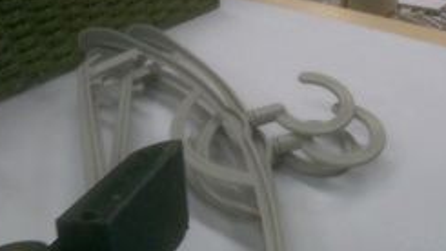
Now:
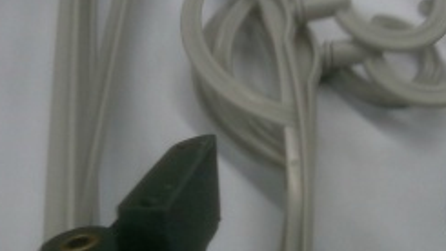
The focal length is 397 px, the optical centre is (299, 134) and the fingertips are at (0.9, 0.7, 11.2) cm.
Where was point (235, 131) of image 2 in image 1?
[217, 198]
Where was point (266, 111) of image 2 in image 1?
[238, 178]
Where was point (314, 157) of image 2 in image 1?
[277, 207]
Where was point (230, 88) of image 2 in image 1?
[209, 167]
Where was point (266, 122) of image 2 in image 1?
[240, 189]
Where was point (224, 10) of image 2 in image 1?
[197, 132]
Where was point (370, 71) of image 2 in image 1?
[306, 151]
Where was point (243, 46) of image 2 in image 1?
[214, 155]
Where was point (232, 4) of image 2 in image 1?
[202, 127]
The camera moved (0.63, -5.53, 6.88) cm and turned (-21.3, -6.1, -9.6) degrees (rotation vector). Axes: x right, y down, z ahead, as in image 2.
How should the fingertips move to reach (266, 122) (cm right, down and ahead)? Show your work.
In image 1: (240, 189)
Lens distortion: small
Without the rotation = (240, 189) rotated by (21.3, 6.1, 9.6) degrees = (286, 33)
Disparity in y = 33 - 122 = -89 px
Pixels from centre = 33 - 134 = -101 px
Depth = (focal length * move down - pixels from centre * move ahead) / disparity = (397 * (-5.53) - (-101) * 6.88) / (-89) = (-2195.41 - (-694.88)) / (-89) = -1500.53 / (-89) = 16.9 cm
Right of the camera = (x - centre x) * depth / focal length = (266 - 299) * 16.9 / 397 = -1.4 cm
Down from the camera = (y - centre y) * depth / focal length = (122 - 134) * 16.9 / 397 = -0.5 cm
From the fingertips = (right, down, depth) - fingertips = (-1.4, -0.5, 16.9) - (0.9, 0.7, 11.2) = (-2.3, -1.2, 5.7) cm
Between the fingers? no
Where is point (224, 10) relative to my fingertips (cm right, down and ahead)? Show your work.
In image 1: (197, 132)
Lens distortion: small
Without the rotation = (197, 132) rotated by (21.3, 6.1, 9.6) degrees = (250, -36)
Disparity in y = -36 - 10 = -46 px
Pixels from centre = -36 - 134 = -170 px
Depth = (focal length * move down - pixels from centre * move ahead) / disparity = (397 * (-5.53) - (-170) * 6.88) / (-46) = (-2195.41 - (-1169.6)) / (-46) = -1025.81 / (-46) = 22.3 cm
Right of the camera = (x - centre x) * depth / focal length = (224 - 299) * 22.3 / 397 = -4.2 cm
Down from the camera = (y - centre y) * depth / focal length = (10 - 134) * 22.3 / 397 = -7.0 cm
From the fingertips = (right, down, depth) - fingertips = (-4.2, -7.0, 22.3) - (0.9, 0.7, 11.2) = (-5.1, -7.7, 11.1) cm
Between the fingers? no
